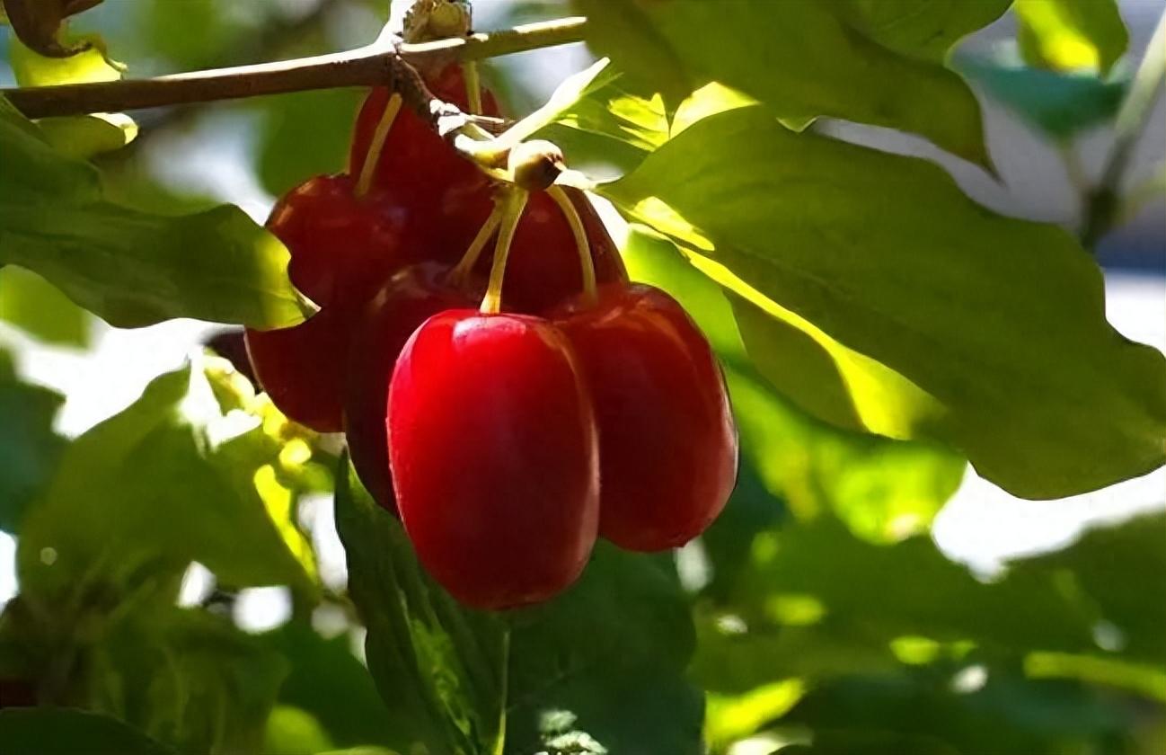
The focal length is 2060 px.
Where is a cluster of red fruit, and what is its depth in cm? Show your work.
Location: (490, 378)
Endpoints: (317, 177), (662, 546)
Apparent size = sqrt((662 - 317)**2 + (546 - 177)**2) = 505 px
True size ~ 3.1 cm
Depth = focal length * true size / apparent size = 2060 * 3.1 / 505 = 12.6 cm
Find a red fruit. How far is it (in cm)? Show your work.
Location: (493, 457)
Endpoints: (470, 312), (516, 603)
Apparent size = sqrt((516 - 470)**2 + (603 - 312)**2) = 295 px
True size ~ 1.7 cm
Depth = focal length * true size / apparent size = 2060 * 1.7 / 295 = 11.9 cm
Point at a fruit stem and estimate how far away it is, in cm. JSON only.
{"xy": [503, 247], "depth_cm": 12.7}
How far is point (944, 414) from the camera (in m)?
0.132
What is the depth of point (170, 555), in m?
0.171
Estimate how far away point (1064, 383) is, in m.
0.128
